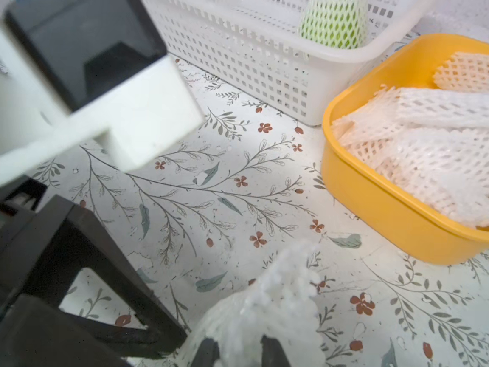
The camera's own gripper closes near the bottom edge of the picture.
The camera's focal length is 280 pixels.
Q1. You're trying to reach the yellow tray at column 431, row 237. Move left or right?
A1. Right.

Q2. Is the yellow tray still farther away than 17 centimeters along the line the tool tip is pointing?
A2. Nope.

